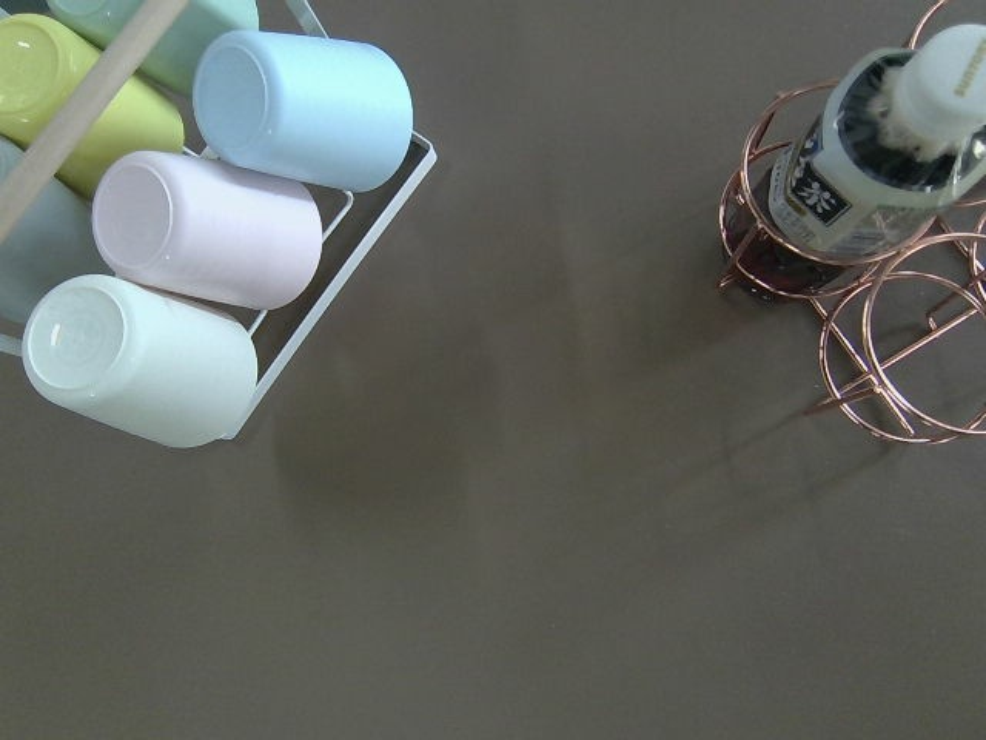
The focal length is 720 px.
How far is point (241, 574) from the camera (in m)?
0.440
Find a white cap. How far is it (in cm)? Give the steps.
Pixel: (940, 91)
Endpoints: (938, 34), (938, 141)
Span in pixels = 141 - 34 = 107 px
Real span ~ 3.2 cm
Distance = focal length * real span / span in pixels = 720 * 3.2 / 107 = 21.5 cm
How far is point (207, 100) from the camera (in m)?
0.318
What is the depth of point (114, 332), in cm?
29.3
